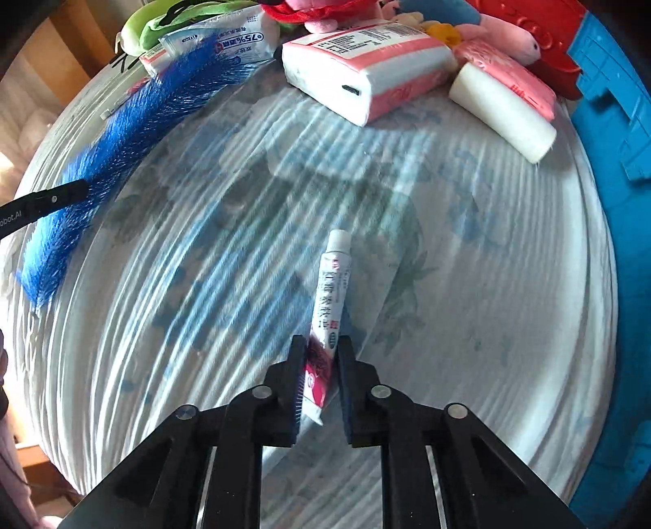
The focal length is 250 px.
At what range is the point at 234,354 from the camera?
0.390ft

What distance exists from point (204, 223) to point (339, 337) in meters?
0.099

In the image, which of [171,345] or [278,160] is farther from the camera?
[278,160]

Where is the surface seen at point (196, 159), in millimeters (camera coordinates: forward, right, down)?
(144, -85, -82)

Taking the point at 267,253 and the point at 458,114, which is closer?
the point at 267,253

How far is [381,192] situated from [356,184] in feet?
0.049

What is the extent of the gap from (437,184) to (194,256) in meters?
0.151

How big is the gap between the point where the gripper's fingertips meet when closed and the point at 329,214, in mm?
70

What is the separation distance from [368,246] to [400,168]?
0.057m

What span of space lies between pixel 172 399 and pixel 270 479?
0.072 meters

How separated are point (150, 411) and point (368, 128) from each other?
0.759ft

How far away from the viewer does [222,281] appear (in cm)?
12.5

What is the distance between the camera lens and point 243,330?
12.1 centimetres

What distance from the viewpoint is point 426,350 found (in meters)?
0.118

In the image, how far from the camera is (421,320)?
0.121m

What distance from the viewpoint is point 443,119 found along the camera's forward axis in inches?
5.81

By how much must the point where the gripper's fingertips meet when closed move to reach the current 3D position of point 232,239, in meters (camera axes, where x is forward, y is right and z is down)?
(0.001, -0.050, -0.058)

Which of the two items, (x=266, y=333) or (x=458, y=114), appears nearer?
(x=266, y=333)

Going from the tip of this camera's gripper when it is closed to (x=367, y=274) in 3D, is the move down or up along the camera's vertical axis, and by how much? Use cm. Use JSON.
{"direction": "up", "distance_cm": 3.8}

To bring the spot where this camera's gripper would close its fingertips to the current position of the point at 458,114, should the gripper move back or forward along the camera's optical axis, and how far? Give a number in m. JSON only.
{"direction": "forward", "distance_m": 0.020}

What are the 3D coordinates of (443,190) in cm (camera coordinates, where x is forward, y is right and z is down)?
(13.5, 7.6, -5.4)

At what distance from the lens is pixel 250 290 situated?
4.88 inches

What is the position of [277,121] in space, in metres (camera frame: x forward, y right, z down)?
(0.148, -0.030, -0.108)

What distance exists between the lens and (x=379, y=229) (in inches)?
5.10

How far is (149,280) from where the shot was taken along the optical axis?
127 millimetres
